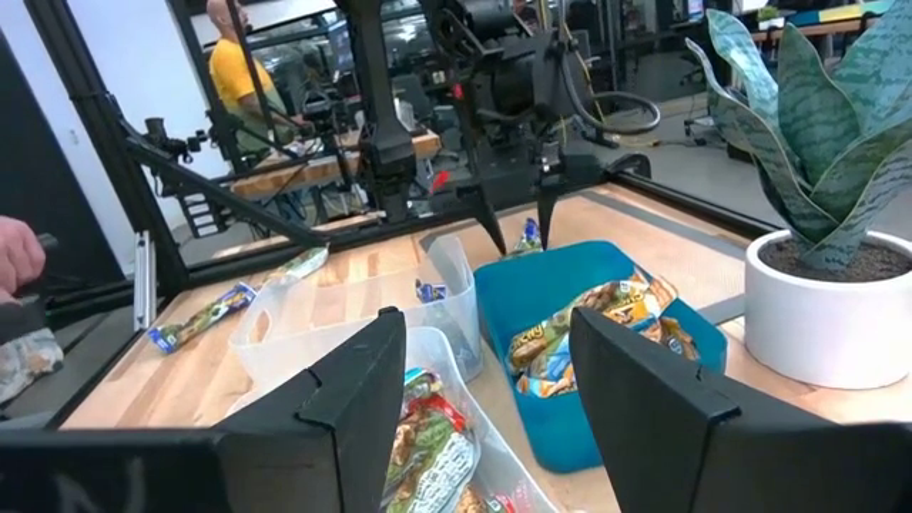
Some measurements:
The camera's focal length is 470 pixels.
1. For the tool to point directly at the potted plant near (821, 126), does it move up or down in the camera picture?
up
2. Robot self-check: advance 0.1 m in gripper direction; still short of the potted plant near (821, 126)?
yes
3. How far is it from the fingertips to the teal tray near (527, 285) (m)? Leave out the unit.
0.311
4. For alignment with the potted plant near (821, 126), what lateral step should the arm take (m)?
0.202 right
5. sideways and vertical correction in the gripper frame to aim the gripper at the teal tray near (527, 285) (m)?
0.055 right, then 0.114 down
